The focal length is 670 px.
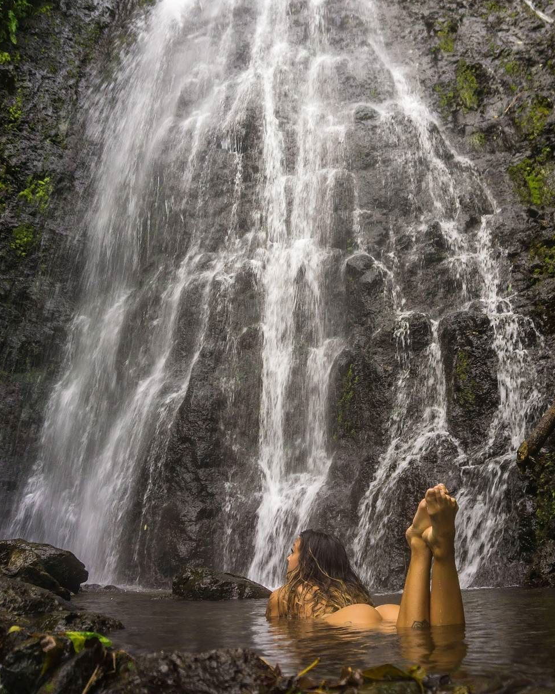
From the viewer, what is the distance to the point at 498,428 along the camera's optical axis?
1001 cm

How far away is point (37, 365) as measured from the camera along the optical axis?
48.6ft

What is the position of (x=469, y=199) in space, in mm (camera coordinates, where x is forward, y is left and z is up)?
(13250, -3834, 2942)

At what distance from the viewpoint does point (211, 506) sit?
1112 centimetres

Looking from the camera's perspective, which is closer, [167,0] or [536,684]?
[536,684]

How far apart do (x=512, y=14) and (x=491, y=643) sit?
1690 cm

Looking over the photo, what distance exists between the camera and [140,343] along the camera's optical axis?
13895 millimetres

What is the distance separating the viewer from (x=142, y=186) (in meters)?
16.2

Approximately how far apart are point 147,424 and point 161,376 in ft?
3.70

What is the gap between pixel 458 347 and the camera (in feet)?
35.4

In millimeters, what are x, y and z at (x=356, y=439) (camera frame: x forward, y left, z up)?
(11168, -1310, -1538)

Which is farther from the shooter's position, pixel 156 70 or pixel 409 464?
pixel 156 70

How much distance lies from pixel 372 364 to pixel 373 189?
4.60 m

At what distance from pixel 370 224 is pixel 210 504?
21.1 ft

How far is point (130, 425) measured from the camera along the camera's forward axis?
12.6m

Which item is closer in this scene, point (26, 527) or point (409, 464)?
point (409, 464)

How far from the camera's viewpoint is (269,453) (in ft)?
38.1

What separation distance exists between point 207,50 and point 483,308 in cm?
1204

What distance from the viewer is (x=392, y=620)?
4377 millimetres

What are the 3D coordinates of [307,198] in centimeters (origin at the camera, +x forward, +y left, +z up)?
(1463, -66, 327)

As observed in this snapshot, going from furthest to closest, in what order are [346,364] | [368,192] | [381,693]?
[368,192] > [346,364] > [381,693]

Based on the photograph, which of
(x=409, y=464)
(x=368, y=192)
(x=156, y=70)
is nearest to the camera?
(x=409, y=464)

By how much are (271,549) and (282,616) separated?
5.36 metres
